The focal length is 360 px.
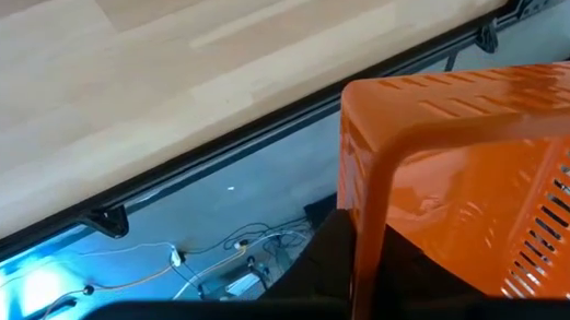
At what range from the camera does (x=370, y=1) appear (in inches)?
16.84

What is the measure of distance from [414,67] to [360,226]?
51.5 cm

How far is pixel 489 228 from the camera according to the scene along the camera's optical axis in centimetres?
18.4

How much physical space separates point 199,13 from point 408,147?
1.074 ft

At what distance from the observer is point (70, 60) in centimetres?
32.6

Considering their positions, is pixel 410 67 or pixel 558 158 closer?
pixel 558 158

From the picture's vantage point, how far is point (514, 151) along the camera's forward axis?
0.551ft

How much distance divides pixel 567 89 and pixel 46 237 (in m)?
0.560

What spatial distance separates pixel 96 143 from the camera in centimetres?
40.9

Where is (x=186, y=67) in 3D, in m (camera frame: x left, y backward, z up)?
(0.103, -0.384, 0.098)

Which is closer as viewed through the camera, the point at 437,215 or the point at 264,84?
the point at 437,215

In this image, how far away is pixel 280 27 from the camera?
0.399 meters

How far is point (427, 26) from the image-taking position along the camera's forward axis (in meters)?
0.511

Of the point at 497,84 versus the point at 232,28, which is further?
the point at 232,28

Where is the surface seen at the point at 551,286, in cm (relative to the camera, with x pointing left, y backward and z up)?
(-14.3, -17.7, -6.8)

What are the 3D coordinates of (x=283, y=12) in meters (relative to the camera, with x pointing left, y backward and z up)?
(0.000, -0.386, 0.159)

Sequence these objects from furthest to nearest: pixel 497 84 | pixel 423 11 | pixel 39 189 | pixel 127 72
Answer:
pixel 423 11
pixel 39 189
pixel 127 72
pixel 497 84

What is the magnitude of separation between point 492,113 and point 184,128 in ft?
1.379

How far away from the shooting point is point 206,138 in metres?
0.487

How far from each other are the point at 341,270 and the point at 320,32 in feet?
1.321

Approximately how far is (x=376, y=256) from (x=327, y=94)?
17.98 inches

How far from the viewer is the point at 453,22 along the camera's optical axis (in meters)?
0.531

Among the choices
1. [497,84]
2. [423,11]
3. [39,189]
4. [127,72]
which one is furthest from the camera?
[423,11]
